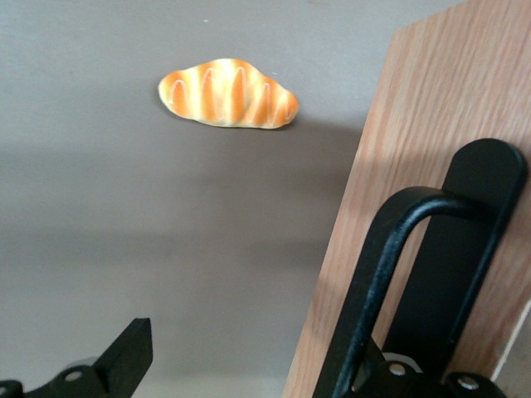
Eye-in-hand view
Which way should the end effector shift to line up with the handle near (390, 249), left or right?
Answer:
right
